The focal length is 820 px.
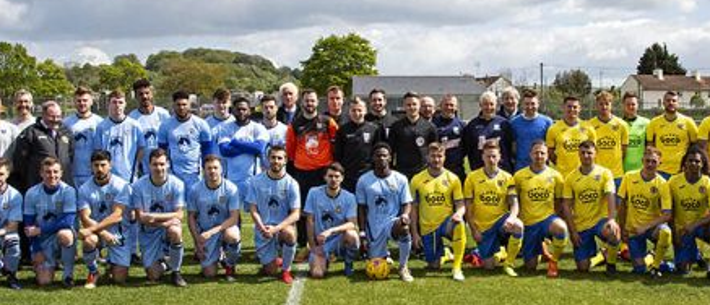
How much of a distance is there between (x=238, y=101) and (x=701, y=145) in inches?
191

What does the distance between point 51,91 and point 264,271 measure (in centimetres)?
7556

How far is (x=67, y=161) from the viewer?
27.0 ft

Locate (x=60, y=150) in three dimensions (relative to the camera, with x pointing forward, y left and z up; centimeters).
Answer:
(816, 278, 2)

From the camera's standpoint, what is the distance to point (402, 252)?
7.55 m

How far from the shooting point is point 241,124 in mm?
8776

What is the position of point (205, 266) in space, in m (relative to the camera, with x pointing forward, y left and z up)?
(7.66, 1.35, -1.04)

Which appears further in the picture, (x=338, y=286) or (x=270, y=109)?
(x=270, y=109)

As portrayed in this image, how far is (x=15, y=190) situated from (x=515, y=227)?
14.9 feet

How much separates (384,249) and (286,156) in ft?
5.39

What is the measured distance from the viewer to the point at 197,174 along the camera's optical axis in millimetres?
8695

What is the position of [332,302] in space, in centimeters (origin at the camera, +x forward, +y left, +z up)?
(654, 17, -119)

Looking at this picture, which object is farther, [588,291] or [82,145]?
[82,145]

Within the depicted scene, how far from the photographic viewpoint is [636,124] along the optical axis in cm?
891

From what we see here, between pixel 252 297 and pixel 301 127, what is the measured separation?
2.33 meters

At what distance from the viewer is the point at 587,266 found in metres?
7.73

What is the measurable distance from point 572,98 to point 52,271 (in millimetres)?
5250

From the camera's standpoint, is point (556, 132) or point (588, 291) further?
point (556, 132)

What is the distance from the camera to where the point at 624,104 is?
8.73 m

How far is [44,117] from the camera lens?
8.08m

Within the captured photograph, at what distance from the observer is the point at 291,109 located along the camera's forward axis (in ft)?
30.9
